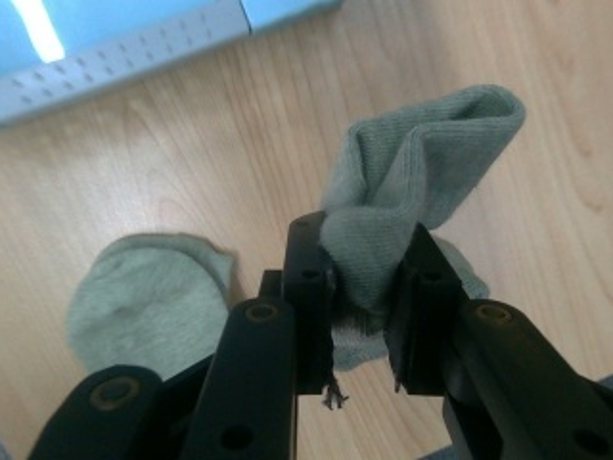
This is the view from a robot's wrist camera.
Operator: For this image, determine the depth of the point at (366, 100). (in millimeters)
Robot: 210 millimeters
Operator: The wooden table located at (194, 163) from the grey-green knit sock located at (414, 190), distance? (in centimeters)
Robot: 14.1 centimeters
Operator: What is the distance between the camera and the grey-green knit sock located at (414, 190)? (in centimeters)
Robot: 8.8 centimeters
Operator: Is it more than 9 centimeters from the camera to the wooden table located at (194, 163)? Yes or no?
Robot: yes
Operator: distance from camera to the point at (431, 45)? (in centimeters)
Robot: 20.9 centimeters
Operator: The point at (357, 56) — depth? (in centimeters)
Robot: 20.5 centimeters
